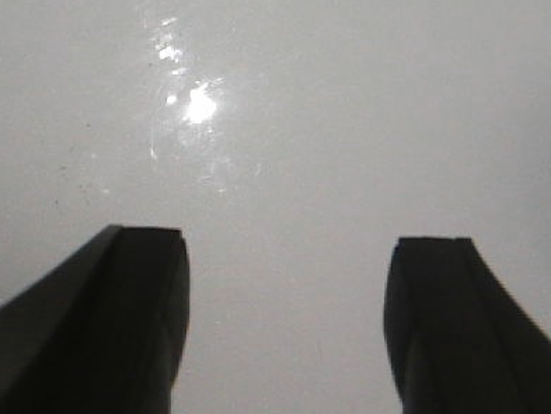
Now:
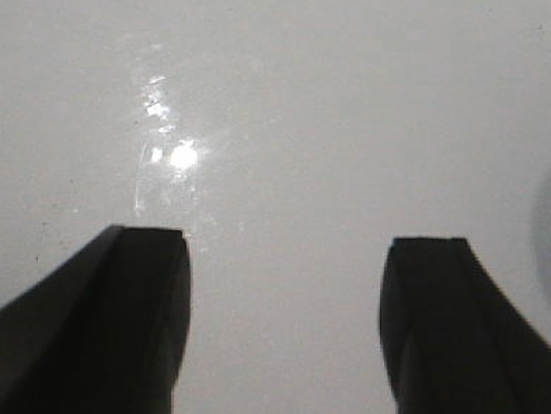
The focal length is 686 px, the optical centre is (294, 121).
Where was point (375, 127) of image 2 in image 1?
[393, 63]
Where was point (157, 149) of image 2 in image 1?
[172, 92]
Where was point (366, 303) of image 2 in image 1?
[388, 240]
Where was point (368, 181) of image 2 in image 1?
[387, 119]
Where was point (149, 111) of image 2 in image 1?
[161, 54]
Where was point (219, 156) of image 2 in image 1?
[235, 97]
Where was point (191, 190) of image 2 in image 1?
[208, 131]
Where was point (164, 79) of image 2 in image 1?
[176, 20]
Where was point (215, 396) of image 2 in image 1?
[239, 333]
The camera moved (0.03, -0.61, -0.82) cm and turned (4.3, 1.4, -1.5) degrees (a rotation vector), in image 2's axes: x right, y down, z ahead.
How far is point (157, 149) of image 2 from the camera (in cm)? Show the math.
Match in image 1: (172, 92)
Lens distortion: small
Corrected for the turn = (172, 92) rotated by (-4.3, -1.4, 1.5) degrees = (155, 140)
Disparity in y = 140 - 149 = -9 px, too small to triangulate
Depth ≈ 42.7 cm
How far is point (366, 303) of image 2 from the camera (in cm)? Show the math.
Match in image 1: (388, 240)
Lens distortion: small
Corrected for the turn = (388, 240) rotated by (-4.3, -1.4, 1.5) degrees = (368, 296)
Disparity in y = 296 - 303 = -7 px, too small to triangulate
Depth ≈ 38.1 cm
